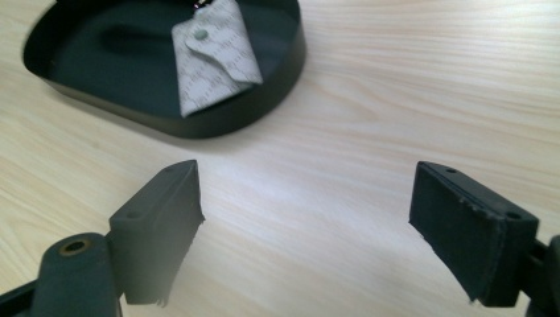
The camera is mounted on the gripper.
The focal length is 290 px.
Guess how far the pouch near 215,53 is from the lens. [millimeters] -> 214 millimeters
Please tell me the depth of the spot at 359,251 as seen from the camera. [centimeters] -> 15.2 centimeters
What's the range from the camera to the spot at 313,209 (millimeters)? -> 169 millimeters
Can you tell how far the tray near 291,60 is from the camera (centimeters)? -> 19.7 centimeters
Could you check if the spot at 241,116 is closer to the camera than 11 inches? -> yes
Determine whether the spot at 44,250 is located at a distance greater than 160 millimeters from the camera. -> yes
